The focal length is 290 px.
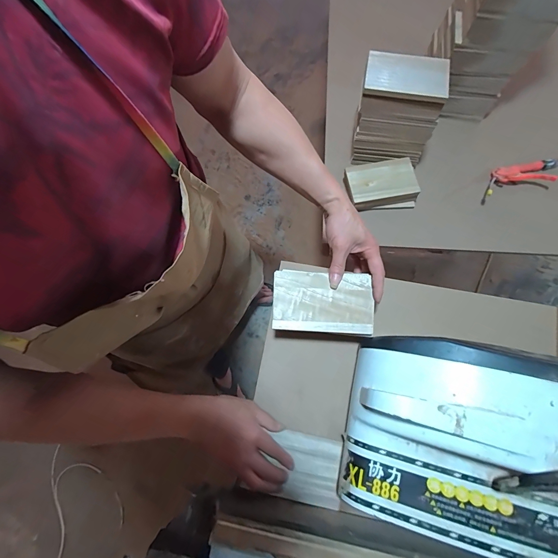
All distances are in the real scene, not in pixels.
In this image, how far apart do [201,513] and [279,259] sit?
1136 mm

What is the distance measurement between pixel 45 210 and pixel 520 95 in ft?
3.919

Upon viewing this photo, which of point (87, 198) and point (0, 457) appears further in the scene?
point (0, 457)

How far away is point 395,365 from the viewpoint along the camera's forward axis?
1.356 ft

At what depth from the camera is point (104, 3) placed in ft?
0.569

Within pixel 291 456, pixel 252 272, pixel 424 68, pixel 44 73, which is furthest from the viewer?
pixel 252 272

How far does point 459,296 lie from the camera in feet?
1.800

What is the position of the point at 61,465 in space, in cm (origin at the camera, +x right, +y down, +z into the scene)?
(-95.0, 81.5, 127.9)

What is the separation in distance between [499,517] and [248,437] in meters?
0.331

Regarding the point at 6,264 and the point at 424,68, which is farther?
the point at 424,68

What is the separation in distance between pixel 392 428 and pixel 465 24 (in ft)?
2.694

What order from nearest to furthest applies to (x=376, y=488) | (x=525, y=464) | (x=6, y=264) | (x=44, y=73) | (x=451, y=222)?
(x=44, y=73), (x=6, y=264), (x=525, y=464), (x=376, y=488), (x=451, y=222)

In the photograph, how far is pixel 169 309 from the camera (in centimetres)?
45.0

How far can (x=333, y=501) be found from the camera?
0.460 meters

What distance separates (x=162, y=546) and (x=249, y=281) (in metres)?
0.725

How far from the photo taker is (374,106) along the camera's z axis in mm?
613

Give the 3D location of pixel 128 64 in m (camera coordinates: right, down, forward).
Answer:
(-0.104, -0.148, 0.202)

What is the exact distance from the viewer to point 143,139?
23.5 centimetres

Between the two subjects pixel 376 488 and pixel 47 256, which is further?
pixel 376 488

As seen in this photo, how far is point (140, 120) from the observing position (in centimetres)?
22.1

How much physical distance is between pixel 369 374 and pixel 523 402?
17.7 cm

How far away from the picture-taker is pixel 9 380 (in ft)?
1.074

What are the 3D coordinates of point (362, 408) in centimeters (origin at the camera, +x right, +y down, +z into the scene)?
(12.1, 18.7, 42.3)
